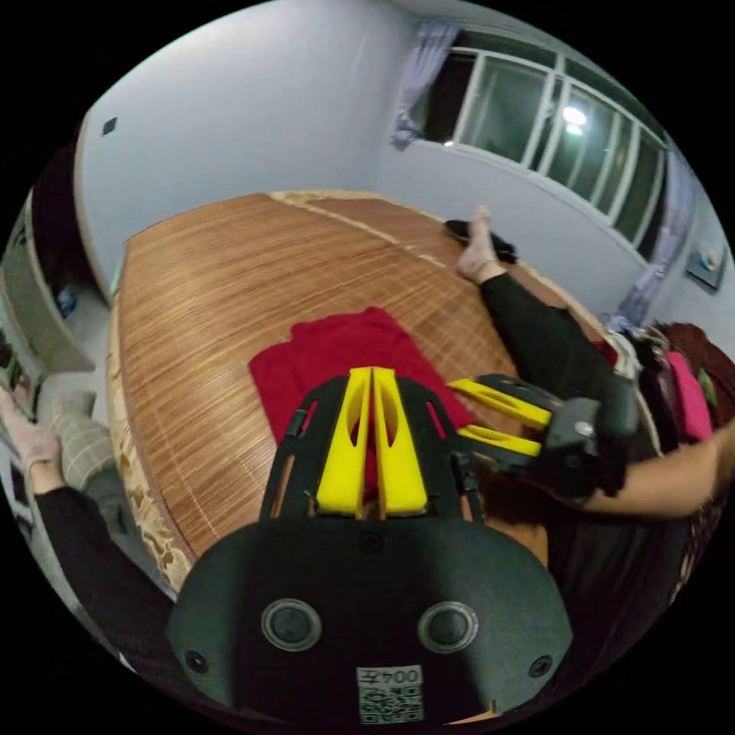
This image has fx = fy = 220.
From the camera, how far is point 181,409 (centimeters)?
30

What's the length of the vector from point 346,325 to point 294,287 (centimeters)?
23

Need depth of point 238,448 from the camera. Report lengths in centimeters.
29

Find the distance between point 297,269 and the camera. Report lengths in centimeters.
63

